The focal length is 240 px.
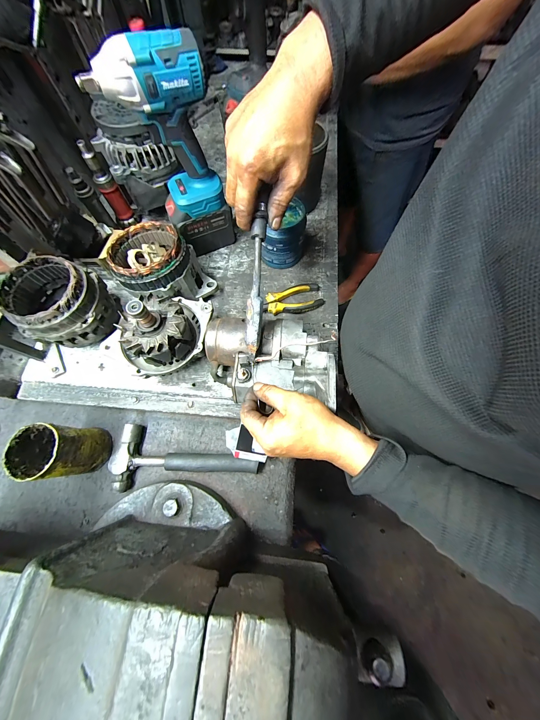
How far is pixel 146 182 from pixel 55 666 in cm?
61.9

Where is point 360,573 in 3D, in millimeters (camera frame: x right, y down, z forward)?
(366, 866, 980)

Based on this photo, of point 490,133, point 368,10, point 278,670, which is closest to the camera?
point 278,670

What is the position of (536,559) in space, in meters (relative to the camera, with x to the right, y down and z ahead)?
(0.219, 0.164, 0.199)

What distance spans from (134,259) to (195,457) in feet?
1.185

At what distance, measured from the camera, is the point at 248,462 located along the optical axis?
0.392 metres

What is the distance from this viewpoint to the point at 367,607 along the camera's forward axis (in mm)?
912

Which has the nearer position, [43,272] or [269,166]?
[269,166]

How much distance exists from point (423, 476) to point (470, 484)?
0.043 metres

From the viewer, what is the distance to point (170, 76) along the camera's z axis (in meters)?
0.288

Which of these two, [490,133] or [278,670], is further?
[490,133]

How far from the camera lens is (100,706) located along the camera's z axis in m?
0.135

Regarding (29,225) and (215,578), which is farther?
(29,225)

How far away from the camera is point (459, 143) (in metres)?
0.181

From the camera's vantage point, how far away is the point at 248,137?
0.245m

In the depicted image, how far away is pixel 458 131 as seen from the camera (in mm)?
182

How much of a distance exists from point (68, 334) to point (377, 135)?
3.274 feet

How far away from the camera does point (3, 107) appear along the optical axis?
384 millimetres

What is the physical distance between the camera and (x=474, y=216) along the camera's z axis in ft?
0.619

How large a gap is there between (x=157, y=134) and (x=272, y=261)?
25.4cm

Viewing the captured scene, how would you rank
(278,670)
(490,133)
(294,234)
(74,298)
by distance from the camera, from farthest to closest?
(294,234) > (74,298) > (490,133) > (278,670)

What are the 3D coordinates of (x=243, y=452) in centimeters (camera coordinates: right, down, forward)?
(-4.2, 14.4, 37.9)

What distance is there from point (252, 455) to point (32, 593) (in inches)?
9.95
